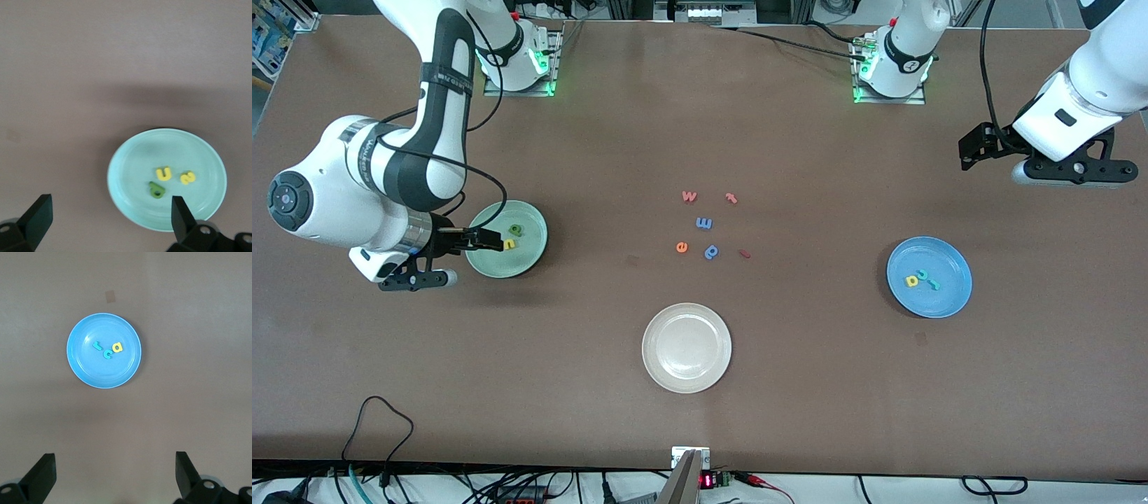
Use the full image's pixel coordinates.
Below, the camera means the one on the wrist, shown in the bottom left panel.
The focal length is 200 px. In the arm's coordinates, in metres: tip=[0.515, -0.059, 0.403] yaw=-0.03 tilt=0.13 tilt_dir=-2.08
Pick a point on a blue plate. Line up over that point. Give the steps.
Blue plate: at (86, 365)
Going straight down, the gripper lands at: (134, 373)
Offset right in the image ≈ -0.132 m
Offset up in the image ≈ 0.023 m
Image right, in the arm's axes = (cos(yaw), sin(yaw)) = (cos(-0.03), sin(-0.03)) = (1.000, -0.030)
Image up, in the arm's axes = (-sin(yaw), cos(yaw)) = (0.030, 1.000)
Move = offset right * image right + offset up * image up = -0.132 * (1.000, -0.030) + 0.023 * (0.030, 1.000) = (-0.131, 0.027) m
New position = tip + move = (0.515, -0.059) + (-0.131, 0.027) = (0.384, -0.032) m
Distance to move = sqrt((-0.131)^2 + 0.027^2) = 0.134 m
Lined up before moving (within 0.02 m)? 0.134 >= 0.02, so no
